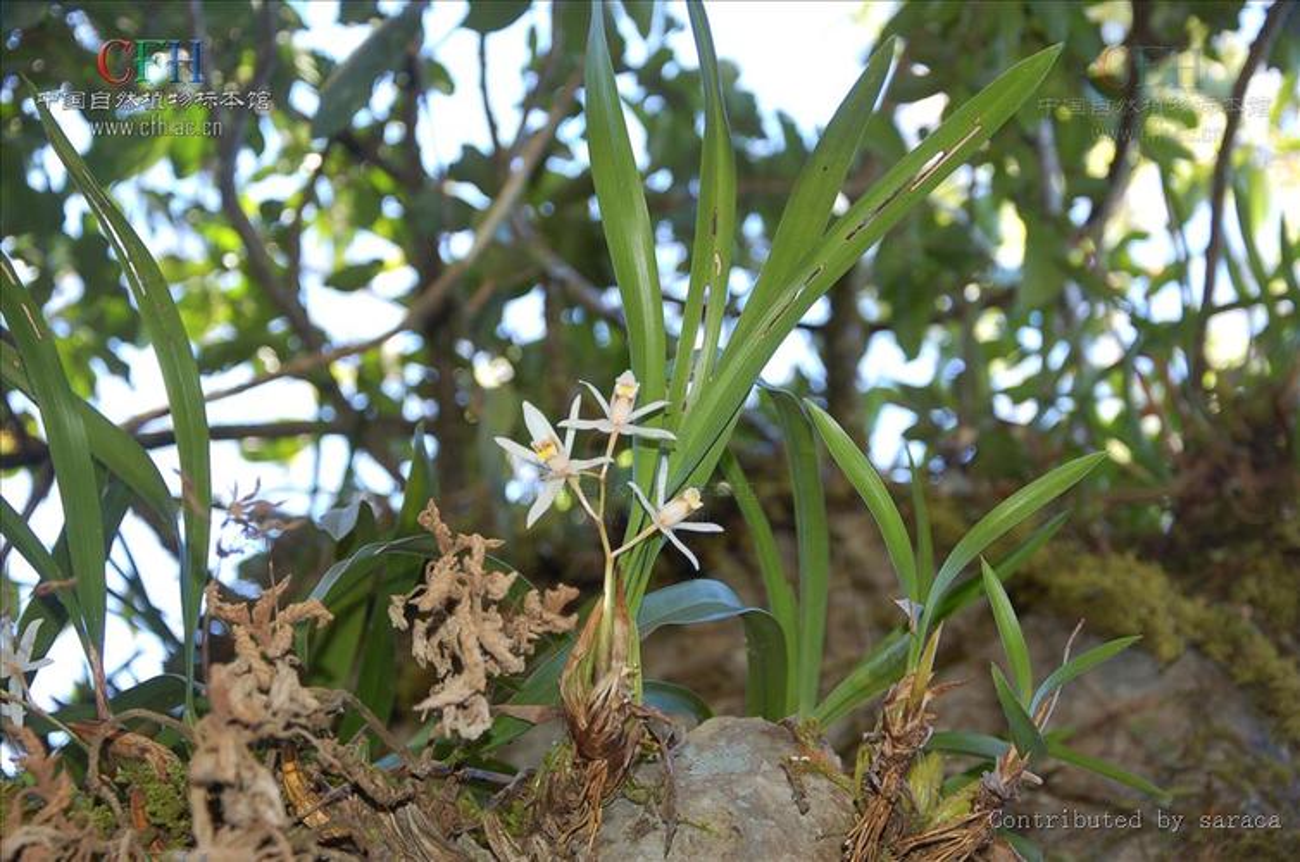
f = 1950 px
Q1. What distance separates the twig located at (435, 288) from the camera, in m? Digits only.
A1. 1.086

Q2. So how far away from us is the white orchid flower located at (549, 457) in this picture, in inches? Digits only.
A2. 25.0

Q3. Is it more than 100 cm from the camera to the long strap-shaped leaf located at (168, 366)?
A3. nope

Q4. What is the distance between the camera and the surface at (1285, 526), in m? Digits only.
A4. 1.059

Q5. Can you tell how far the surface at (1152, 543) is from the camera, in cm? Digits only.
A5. 112.7

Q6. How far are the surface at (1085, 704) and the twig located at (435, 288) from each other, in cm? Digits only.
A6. 41.5

